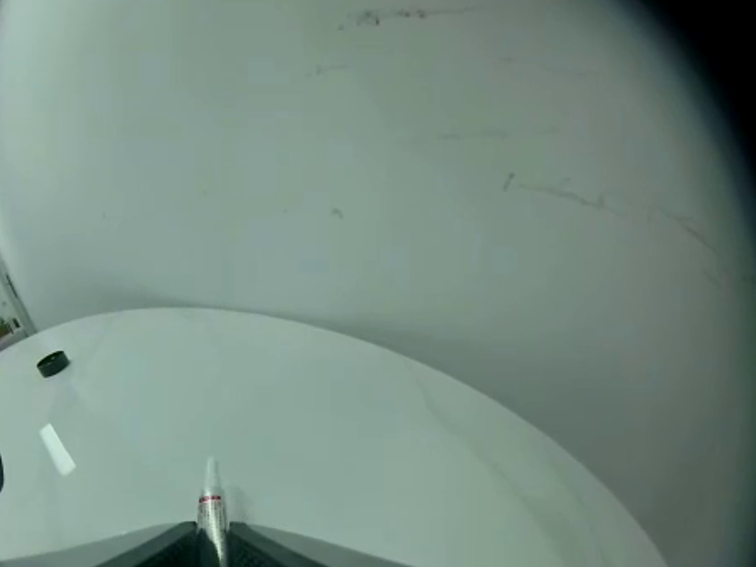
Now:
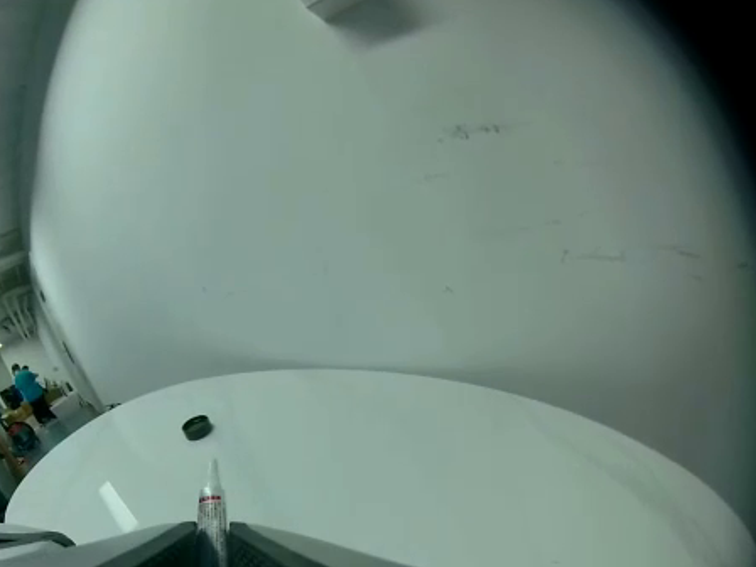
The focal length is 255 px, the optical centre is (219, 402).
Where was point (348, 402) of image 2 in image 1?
[203, 345]
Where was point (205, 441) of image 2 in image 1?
[57, 379]
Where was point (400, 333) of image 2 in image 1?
[279, 269]
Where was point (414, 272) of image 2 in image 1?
[295, 190]
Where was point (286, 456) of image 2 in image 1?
[107, 399]
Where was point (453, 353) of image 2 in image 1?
[339, 298]
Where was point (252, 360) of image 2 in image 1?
[147, 296]
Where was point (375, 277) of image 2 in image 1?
[252, 198]
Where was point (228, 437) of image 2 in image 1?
[76, 376]
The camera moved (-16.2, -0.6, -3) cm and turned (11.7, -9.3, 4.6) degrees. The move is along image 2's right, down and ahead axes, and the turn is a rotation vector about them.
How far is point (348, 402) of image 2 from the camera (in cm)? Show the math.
Same point in image 1: (203, 345)
Lens distortion: too large to triangulate
Estimated depth ≈ 35.6 cm
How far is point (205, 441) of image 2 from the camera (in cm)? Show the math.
Same point in image 1: (57, 379)
Lens distortion: too large to triangulate
Estimated depth ≈ 41.4 cm
